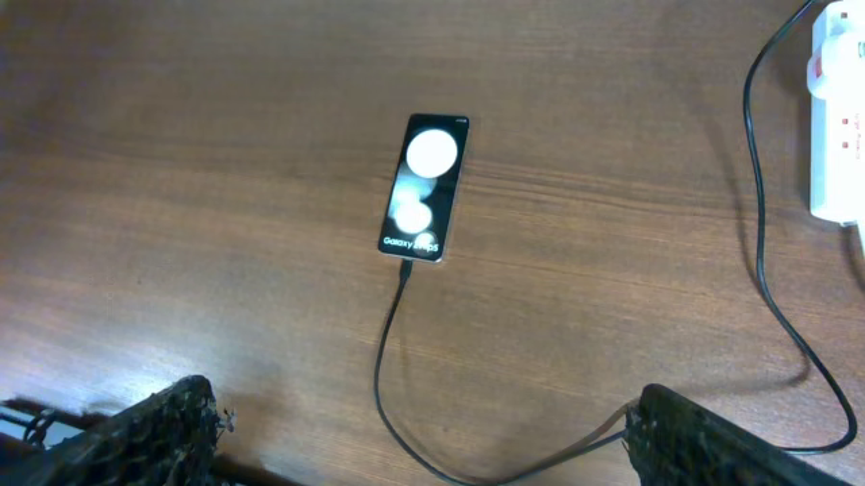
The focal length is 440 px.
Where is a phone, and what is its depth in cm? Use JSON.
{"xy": [415, 224], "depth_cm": 46.7}
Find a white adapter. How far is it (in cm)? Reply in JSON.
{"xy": [835, 65], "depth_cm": 36.4}
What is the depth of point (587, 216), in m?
0.429
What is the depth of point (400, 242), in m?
0.465
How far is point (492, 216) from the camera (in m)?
0.451
